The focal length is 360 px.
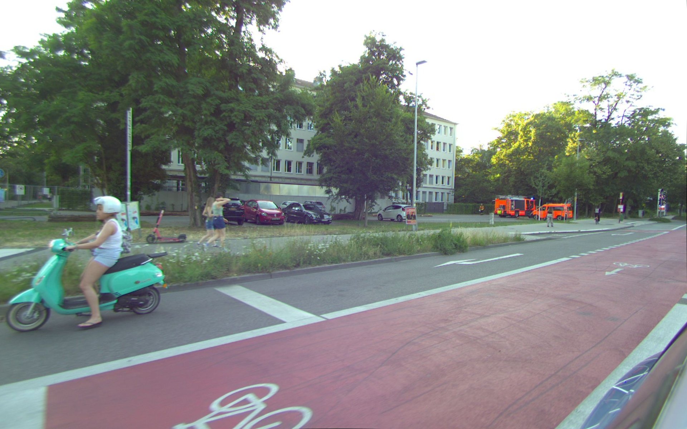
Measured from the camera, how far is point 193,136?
625 inches

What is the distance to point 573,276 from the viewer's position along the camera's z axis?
7993 mm

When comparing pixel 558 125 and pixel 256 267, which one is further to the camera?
pixel 558 125

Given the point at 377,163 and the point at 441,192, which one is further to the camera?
the point at 441,192

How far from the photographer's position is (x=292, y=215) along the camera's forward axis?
999 inches

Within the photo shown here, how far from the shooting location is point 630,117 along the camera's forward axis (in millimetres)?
51936

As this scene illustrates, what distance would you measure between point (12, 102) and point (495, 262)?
18.6m

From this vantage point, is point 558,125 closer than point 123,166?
No

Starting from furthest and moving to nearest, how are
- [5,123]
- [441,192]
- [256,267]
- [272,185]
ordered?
[441,192] → [272,185] → [5,123] → [256,267]

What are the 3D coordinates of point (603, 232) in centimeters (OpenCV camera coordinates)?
(1694, 137, 2270)

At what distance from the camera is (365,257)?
33.1 feet

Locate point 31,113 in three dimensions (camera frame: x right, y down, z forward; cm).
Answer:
(-1261, -384, 1458)

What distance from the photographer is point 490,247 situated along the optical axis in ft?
44.6

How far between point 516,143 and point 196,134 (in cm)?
6447

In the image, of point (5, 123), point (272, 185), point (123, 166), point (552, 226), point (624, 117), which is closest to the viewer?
point (5, 123)

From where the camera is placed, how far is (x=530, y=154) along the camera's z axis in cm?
6591

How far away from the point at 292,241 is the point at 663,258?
11259mm

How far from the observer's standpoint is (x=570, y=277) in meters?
7.82

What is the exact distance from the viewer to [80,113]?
1434 cm

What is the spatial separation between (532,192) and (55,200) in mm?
68655

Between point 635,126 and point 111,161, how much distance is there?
5990cm

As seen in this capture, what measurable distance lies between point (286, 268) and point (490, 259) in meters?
6.24

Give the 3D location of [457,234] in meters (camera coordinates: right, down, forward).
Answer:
(4.52, 0.89, 13.49)
